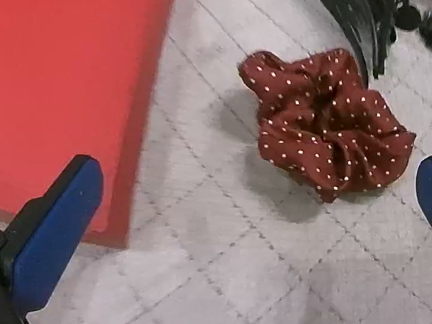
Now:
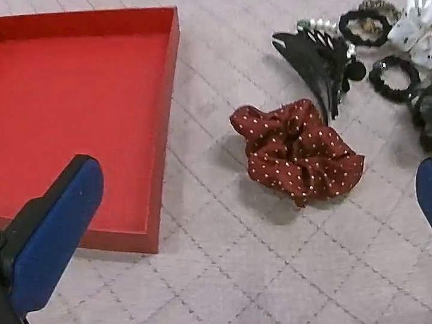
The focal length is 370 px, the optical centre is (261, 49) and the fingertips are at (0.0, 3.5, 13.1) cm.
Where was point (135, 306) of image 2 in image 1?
[90, 321]
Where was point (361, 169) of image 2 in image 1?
[410, 152]
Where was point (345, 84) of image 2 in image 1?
[392, 32]
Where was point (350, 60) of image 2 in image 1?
[401, 3]
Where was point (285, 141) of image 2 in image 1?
[312, 105]
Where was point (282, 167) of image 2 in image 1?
[307, 144]
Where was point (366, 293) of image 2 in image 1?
out of view
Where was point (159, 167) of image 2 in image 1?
[140, 130]
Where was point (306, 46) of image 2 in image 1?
out of view
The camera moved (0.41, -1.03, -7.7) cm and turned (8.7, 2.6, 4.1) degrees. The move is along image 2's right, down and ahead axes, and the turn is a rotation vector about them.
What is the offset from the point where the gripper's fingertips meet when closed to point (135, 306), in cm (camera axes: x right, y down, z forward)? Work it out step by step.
In image 1: (90, 321)
Lens distortion: too large to triangulate
Estimated depth ≈ 17.9 cm
Right of the camera ≈ -7.8 cm
Down from the camera ≈ 15.9 cm
From the fingertips = (right, down, depth) − fingertips = (-7.8, 15.9, 17.9) − (0.0, 3.5, 13.1) = (-7.8, 12.4, 4.8) cm
Between the fingers? no
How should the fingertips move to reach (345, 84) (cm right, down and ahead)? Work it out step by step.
In image 1: (392, 32)
Lens distortion: too large to triangulate
Estimated depth ≈ 32.6 cm
Right of the camera ≈ 7.6 cm
Down from the camera ≈ 3.1 cm
From the fingertips = (right, down, depth) − fingertips = (7.6, 3.1, 32.6) − (0.0, 3.5, 13.1) = (7.6, -0.4, 19.5) cm
Between the fingers? no
